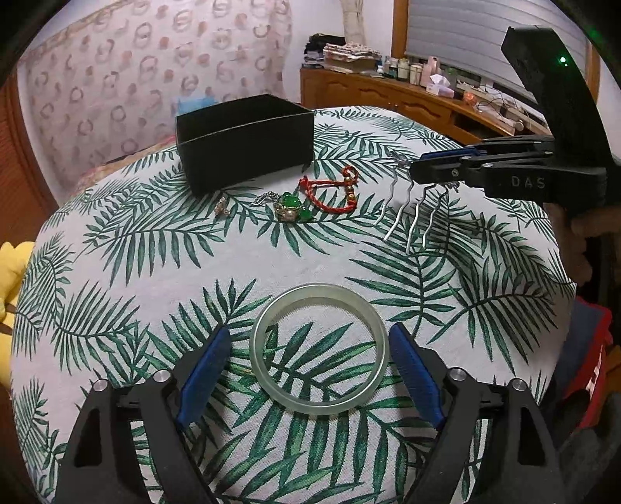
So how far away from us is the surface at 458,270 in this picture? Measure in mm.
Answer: 152 mm
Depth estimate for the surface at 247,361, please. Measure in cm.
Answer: 11.4 cm
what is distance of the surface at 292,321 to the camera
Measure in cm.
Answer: 12.9 cm
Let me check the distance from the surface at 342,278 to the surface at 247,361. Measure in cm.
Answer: 7.5 cm
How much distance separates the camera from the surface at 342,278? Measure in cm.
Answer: 14.7 cm
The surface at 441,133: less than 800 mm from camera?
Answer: No
